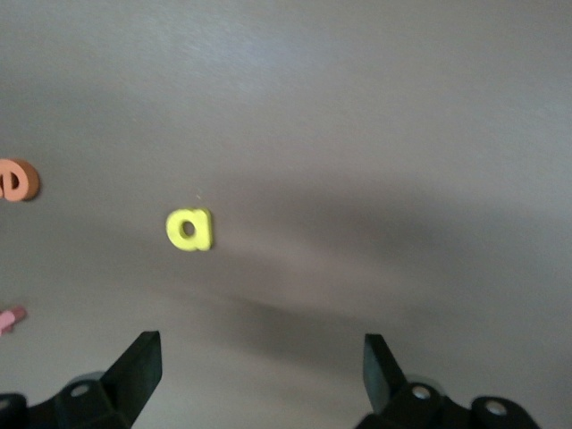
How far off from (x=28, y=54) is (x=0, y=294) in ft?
0.512

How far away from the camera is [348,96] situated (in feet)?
0.609

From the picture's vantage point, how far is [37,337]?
237mm

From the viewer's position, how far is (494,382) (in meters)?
0.221

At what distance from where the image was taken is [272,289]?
0.216m

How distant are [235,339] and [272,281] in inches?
1.92

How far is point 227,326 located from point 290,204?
91 millimetres

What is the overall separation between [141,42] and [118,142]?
0.057m

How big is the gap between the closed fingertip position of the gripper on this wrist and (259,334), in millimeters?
63

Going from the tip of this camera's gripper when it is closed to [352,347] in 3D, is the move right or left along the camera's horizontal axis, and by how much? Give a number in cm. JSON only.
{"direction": "right", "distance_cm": 5.2}

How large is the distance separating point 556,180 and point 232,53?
0.190 m

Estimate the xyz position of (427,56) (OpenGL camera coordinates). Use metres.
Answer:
(0.072, 0.083, -0.178)

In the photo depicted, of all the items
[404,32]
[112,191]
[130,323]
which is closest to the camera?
[404,32]

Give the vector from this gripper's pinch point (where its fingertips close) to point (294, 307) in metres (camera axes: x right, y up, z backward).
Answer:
(0.015, 0.002, -0.054)

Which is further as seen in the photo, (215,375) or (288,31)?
(215,375)

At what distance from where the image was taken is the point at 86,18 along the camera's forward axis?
185 mm

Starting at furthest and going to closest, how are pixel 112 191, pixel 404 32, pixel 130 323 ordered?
pixel 130 323 > pixel 112 191 > pixel 404 32

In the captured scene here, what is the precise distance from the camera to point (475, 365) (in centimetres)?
21.9

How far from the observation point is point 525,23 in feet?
0.564

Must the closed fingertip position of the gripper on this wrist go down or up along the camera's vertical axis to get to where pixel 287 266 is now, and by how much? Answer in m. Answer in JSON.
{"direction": "up", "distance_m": 0.029}

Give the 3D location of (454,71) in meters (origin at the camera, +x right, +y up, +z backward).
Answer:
(0.087, 0.076, -0.179)

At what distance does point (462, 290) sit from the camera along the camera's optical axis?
8.16 inches

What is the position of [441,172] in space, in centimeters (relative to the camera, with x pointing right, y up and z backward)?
(8.6, 2.4, -19.2)

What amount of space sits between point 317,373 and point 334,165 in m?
0.136

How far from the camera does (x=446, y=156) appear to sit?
190 millimetres

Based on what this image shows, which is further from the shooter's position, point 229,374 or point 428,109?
point 229,374

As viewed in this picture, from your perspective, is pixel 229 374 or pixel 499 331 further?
pixel 229 374
